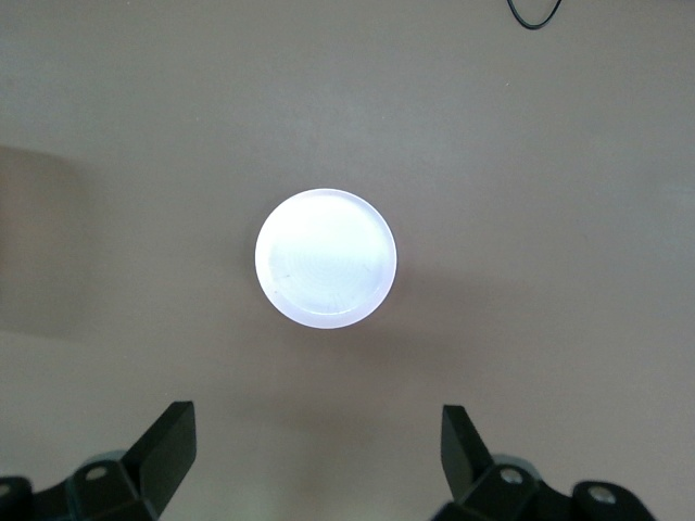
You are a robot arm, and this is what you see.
Depth reading at the surface at (475, 333) (cm)? Roughly is fine. 58 centimetres
Less than 120 centimetres from the camera: is that where the surface at (72, 288) is? Return a boolean. True
What is the distance between the camera and the surface at (207, 186) (cm)? Roughly is fine. 56 centimetres
Estimate the camera's range to the surface at (269, 277). [cm] Roughly is fine. 57 centimetres
dist the surface at (207, 186) to the surface at (269, 277) (cm)? Roughly is fine. 15 centimetres
Estimate the distance from the camera to the surface at (187, 47). [cm] Roughly is fine. 53 centimetres
From the camera, how far is the surface at (519, 375) (cm)? Roughly is fine. 58 centimetres
What is the distance between the camera and the surface at (557, 203) (cm)? Roughly is fine. 55 centimetres
